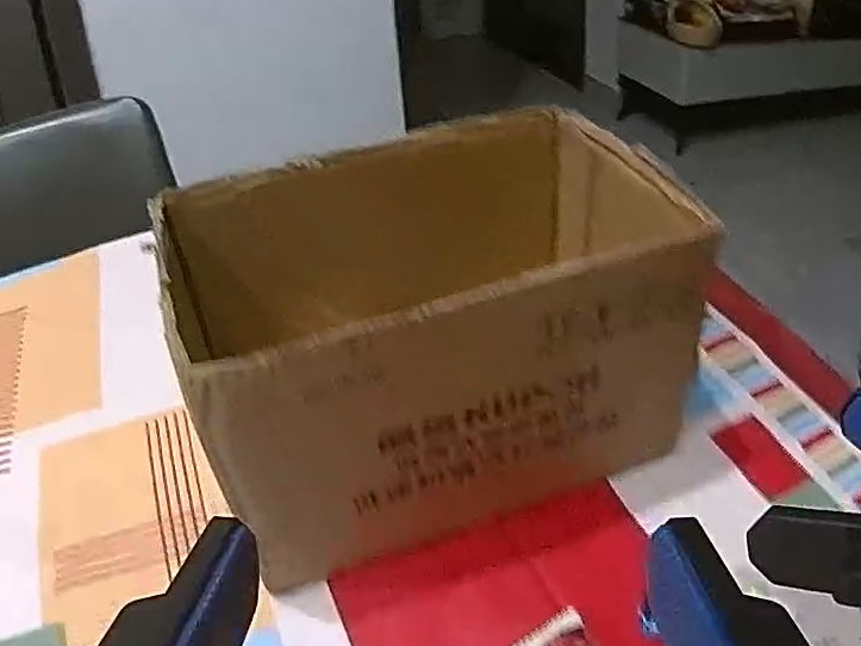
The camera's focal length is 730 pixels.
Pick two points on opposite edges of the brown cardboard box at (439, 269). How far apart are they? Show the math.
True size ≈ 20.0 cm
Opposite edges: (402, 140), (508, 509)
Size in the image = √((508 − 402)² + (509 − 140)²) = 384 px
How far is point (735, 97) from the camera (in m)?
2.290
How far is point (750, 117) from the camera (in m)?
2.563
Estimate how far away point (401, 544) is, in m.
0.349
